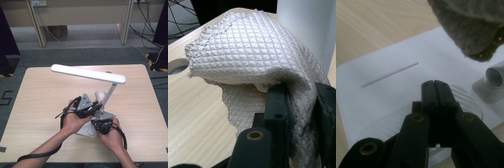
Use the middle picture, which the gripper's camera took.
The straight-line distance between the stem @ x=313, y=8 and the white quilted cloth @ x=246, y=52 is 4 cm.
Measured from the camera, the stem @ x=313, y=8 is 10 cm away.
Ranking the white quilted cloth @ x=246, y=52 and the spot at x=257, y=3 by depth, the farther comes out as the spot at x=257, y=3.
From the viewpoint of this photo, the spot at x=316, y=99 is 9 cm away.
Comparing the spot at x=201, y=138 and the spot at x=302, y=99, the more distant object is the spot at x=201, y=138.
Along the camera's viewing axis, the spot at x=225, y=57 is 9 cm out.
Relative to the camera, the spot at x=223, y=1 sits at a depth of 142 cm.
